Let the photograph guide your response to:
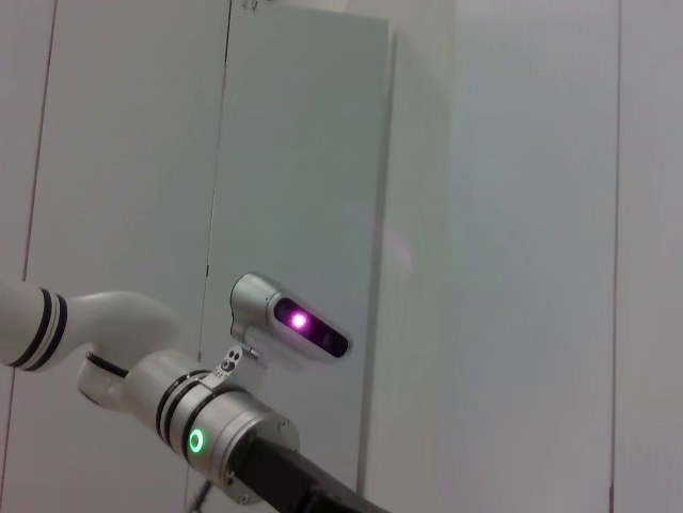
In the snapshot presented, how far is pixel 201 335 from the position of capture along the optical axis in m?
1.28

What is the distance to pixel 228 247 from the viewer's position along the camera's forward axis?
131.6 cm

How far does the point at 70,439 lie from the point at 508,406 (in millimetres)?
847

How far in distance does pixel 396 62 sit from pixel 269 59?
27.2cm

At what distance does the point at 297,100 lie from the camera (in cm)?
138.2

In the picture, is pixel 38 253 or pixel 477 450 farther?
pixel 38 253

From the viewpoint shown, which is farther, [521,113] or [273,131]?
[273,131]

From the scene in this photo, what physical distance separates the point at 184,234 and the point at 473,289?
2.145 ft

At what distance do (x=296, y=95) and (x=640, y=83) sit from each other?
2.880 feet

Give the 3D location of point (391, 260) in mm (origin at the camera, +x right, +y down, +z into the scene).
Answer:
(83, 3, 1266)

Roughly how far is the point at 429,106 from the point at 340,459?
708mm

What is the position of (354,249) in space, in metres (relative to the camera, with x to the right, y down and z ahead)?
(0.013, -0.020, 1.355)

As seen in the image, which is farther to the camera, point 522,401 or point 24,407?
point 24,407

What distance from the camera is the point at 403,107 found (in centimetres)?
128.3

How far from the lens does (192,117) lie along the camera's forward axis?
4.402ft

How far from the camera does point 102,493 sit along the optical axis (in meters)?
1.22

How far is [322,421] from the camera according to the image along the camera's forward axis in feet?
4.28

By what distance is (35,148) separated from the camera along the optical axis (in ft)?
4.21

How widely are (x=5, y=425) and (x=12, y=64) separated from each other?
0.70 m

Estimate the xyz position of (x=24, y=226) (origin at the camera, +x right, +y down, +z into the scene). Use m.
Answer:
(-0.625, -0.063, 1.256)

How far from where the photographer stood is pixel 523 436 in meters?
0.76
